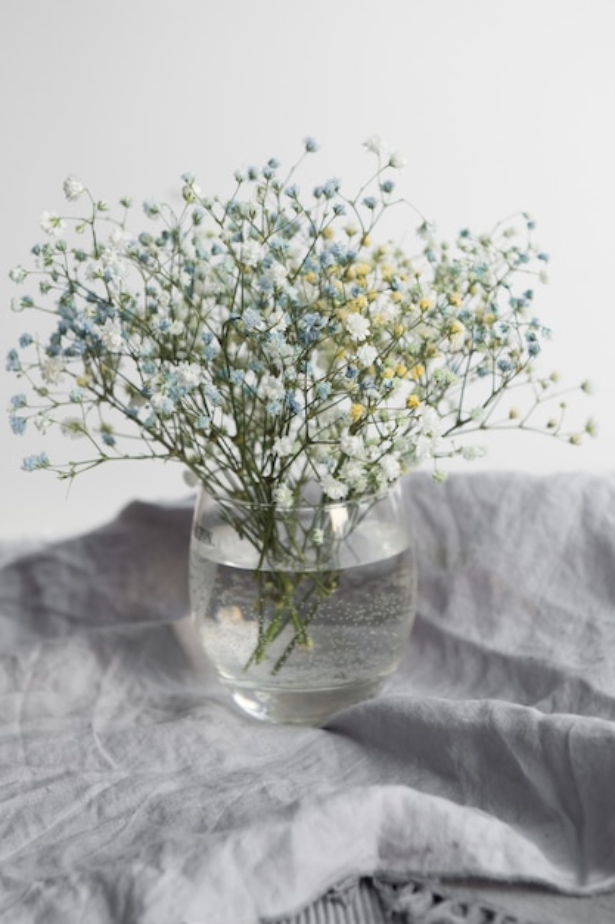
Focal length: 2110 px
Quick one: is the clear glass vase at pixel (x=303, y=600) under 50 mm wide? No.
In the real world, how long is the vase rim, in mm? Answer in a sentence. The actual length of the vase rim is close to 77 mm.
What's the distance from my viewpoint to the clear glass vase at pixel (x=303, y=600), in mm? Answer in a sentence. The distance between the camera and the clear glass vase at pixel (x=303, y=600) comes out to 840 mm.
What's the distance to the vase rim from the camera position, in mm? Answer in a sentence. The distance between the lens and the vase rim is 838 mm.
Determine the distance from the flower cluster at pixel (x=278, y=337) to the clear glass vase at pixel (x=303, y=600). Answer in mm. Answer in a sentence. The direct distance between the flower cluster at pixel (x=278, y=337) and the clear glass vase at pixel (x=303, y=600) works out to 123 mm.
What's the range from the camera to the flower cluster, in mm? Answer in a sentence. In camera coordinates, the flower cluster has a depth of 769 mm.
